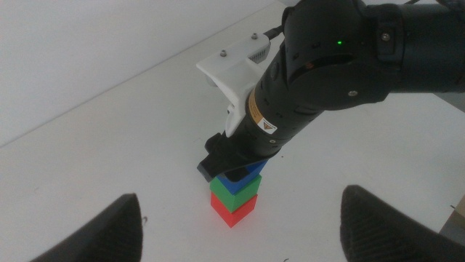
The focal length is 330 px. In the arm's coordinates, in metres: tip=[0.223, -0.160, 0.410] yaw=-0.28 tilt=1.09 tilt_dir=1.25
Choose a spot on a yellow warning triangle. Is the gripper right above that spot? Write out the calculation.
Yellow warning triangle: at (270, 125)
Going straight down, the gripper lands: below the image
Error right in the image ~ 0.033 m
Error up in the image ~ 0.123 m
Image right, in the arm's axes = (cos(yaw), sin(yaw)) = (cos(-0.28), sin(-0.28)) = (0.961, -0.276)
Image up, in the arm's axes = (-sin(yaw), cos(yaw)) = (0.276, 0.961)
Move = error right * image right + error up * image up = 0.033 * (0.961, -0.276) + 0.123 * (0.276, 0.961) = (0.066, 0.109) m
Target = tip + move = (0.223, -0.160) + (0.066, 0.109) = (0.289, -0.051) m
Length of the move = sqrt(0.066**2 + 0.109**2) = 0.127 m
Lined up (within 0.02 m)? 0.127 >= 0.02, so no
